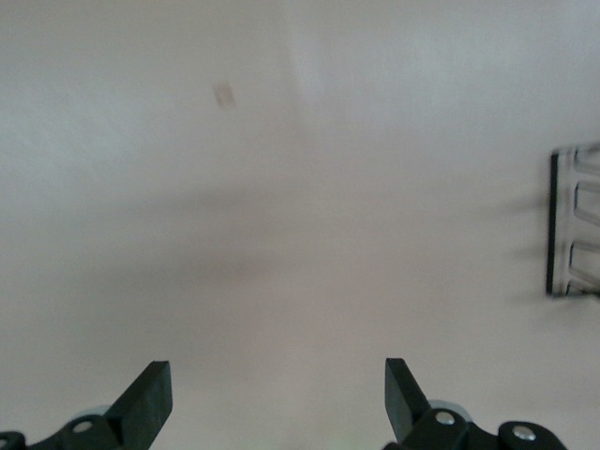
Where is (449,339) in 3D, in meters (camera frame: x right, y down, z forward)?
(0.239, 0.180, 0.588)

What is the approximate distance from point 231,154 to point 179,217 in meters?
0.124

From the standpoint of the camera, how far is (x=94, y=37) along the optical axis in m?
0.479

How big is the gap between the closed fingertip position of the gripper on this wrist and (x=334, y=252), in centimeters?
39.4

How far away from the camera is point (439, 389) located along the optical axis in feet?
2.015

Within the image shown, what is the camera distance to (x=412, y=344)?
1.942 ft

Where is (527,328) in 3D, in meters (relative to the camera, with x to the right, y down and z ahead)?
(0.361, 0.160, 0.579)

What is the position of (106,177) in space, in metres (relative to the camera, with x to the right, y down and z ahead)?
(-0.289, -0.076, 0.531)

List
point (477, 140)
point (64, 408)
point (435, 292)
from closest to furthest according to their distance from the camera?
point (477, 140)
point (435, 292)
point (64, 408)

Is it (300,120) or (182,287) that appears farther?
(182,287)

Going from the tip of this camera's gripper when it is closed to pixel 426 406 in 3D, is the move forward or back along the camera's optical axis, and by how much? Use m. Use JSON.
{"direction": "back", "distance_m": 0.049}

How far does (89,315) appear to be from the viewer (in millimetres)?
592

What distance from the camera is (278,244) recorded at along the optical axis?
551 mm

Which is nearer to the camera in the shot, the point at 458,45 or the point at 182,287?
the point at 458,45

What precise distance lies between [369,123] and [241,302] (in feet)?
1.095

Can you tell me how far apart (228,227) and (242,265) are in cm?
6.4

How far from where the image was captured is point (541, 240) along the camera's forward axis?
54.0 centimetres

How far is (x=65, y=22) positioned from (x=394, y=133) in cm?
46.3

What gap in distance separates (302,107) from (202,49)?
152mm

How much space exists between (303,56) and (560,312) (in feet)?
1.810

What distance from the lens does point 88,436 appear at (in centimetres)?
9.9

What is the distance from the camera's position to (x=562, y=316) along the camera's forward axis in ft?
1.876

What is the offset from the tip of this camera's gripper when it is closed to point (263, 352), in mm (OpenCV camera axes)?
(-54, 144, 438)

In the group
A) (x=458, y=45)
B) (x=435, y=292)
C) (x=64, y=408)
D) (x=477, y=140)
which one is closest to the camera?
(x=458, y=45)

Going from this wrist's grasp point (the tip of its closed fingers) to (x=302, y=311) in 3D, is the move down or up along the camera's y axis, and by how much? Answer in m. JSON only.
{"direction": "down", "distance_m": 0.070}

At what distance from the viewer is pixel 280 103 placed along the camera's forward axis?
1.631ft

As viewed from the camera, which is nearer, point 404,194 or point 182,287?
point 404,194
